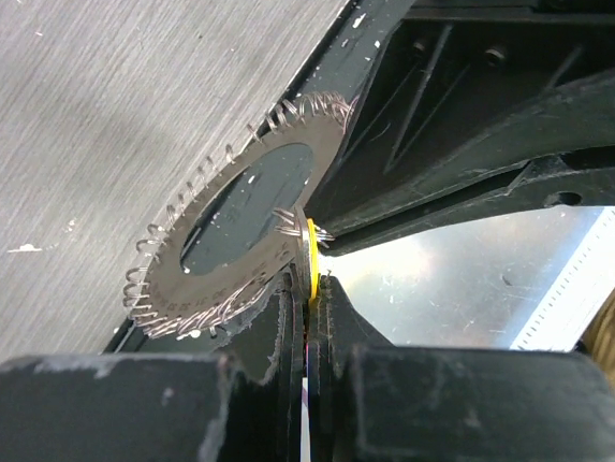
**Question:** If I'm looking through this camera, how far away is the spot at <260, 190>?
Options: 0.405 metres | 0.137 metres | 0.235 metres
**Answer:** 0.405 metres

**Question:** Which is the more faraway one, the spot at <537, 335> or the spot at <587, 29>?
Options: the spot at <537, 335> | the spot at <587, 29>
**Answer:** the spot at <537, 335>

**Question:** distance camera the spot at <284, 72>
Options: 0.383 metres | 0.270 metres | 0.190 metres | 0.544 metres
**Answer:** 0.383 metres

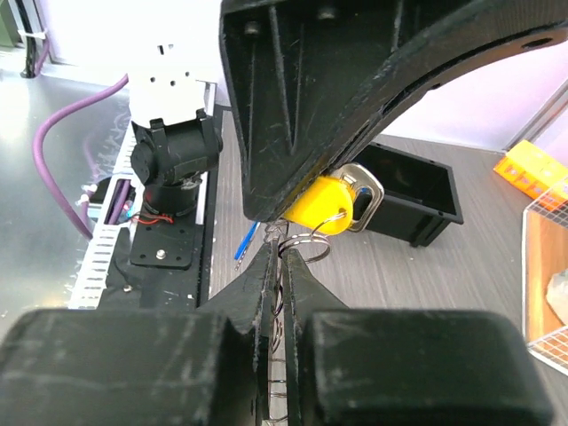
**Question:** If I'm looking through this camera, how far away is the spot at <541, 217>?
Options: 0.382 metres | 0.623 metres
**Answer:** 0.623 metres

**Question:** Which is the more faraway one, the spot at <4, 284> or the spot at <356, 259>?
Options: the spot at <4, 284> | the spot at <356, 259>
**Answer:** the spot at <356, 259>

**Question:** distance camera the spot at <370, 243>
Options: 1.597 metres | 1.088 metres | 0.505 metres | 0.742 metres
**Answer:** 0.505 metres

